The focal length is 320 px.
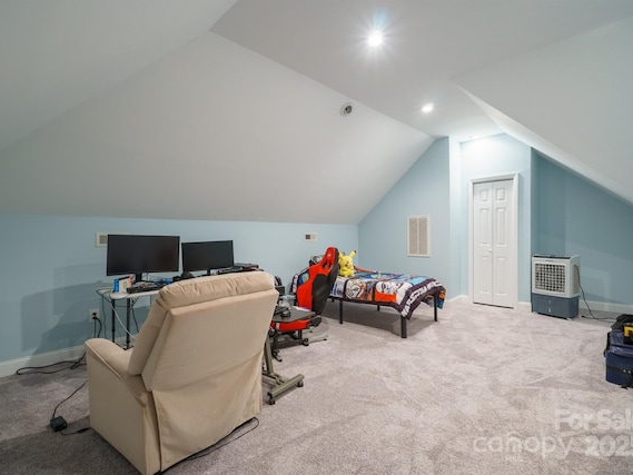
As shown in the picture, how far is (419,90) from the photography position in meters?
3.65

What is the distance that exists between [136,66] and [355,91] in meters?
2.27

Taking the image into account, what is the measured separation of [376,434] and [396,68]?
3.14 metres

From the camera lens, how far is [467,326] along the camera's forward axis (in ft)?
14.0

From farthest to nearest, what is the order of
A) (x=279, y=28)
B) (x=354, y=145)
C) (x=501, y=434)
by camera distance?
(x=354, y=145)
(x=279, y=28)
(x=501, y=434)

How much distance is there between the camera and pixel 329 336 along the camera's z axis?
3969 mm

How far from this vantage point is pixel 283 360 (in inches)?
126

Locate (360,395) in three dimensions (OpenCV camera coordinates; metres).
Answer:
(0.35, 1.24, 2.52)

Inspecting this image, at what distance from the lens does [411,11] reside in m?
2.29

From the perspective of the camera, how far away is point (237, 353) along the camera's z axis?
184 cm

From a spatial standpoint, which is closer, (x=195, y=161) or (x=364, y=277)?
(x=195, y=161)

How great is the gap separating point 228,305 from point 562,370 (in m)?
3.09

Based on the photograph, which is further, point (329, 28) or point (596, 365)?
point (596, 365)

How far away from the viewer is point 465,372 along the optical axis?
116 inches

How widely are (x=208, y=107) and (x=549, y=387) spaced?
3878mm

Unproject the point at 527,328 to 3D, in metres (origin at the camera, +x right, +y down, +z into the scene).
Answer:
(2.74, 1.18, 4.17)

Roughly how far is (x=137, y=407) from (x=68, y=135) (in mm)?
2333

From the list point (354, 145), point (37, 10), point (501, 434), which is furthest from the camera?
point (354, 145)

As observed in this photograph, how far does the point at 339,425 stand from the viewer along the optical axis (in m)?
2.13

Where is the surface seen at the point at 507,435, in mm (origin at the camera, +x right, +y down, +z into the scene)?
(1203, 1245, 2022)

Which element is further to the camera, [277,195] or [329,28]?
[277,195]

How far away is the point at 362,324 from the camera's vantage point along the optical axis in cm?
447

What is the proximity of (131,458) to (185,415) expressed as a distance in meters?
0.36
